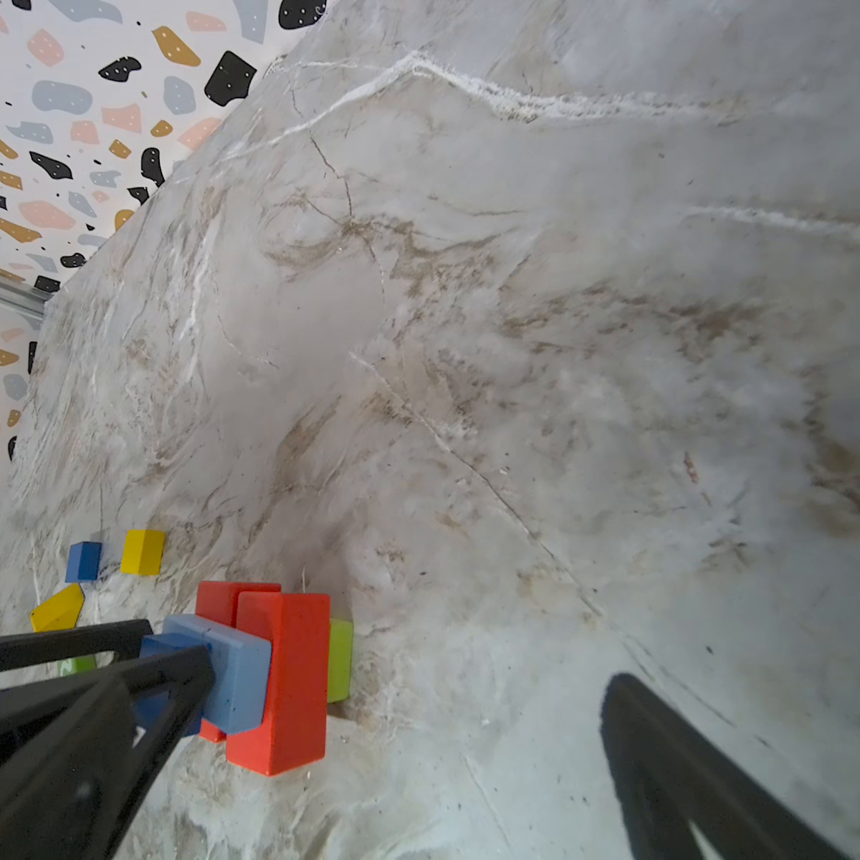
Must the end effector translate rightward to align with the blue cube near (83, 561)? no
What's the forward offset of the wood block tower near (279, 671) from the fingertips along the tool axis? Along where the gripper points, the separation between its tips and the wood block tower near (279, 671) is 6.6 cm.
Forward distance along the gripper's pointing direction, fingertips to the blue cube near (83, 561)? Measured along the approach axis, the fingertips are short of the blue cube near (83, 561) by 25.9 cm.
Is the TCP nearer the lime block near (340, 660) or the yellow cube near (142, 552)? Of the lime block near (340, 660) and the yellow cube near (142, 552), the one closer to the gripper's fingertips is the lime block.
What direction, left or right, puts the gripper in line with the wood block tower near (279, 671)? With respect to the fingers, the wood block tower near (279, 671) is located on the left.
